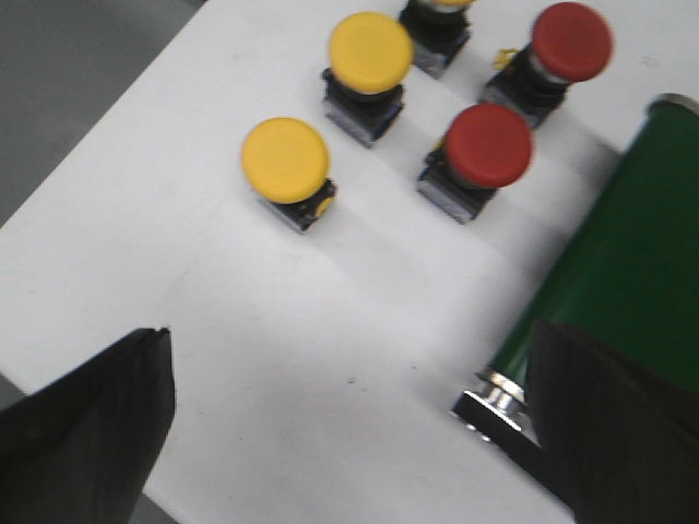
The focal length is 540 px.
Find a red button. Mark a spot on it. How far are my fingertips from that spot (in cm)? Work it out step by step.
Where the fingertips would meet: at (348, 392), depth: about 11.6 cm
Red button: at (488, 146), depth: about 23.3 cm
Forward = object depth - fingertip depth = 23.3 - 11.6 = 11.7 cm
Right of the fingertips: about 6.0 cm
Down from the fingertips: about -7.3 cm
Total distance = sqrt(forward^2 + right^2 + down^2) = sqrt(11.7^2 + 6.0^2 + (-7.3)^2) = 15.0 cm
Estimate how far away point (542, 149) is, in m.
0.31
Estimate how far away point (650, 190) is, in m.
0.24
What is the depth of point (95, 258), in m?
0.29
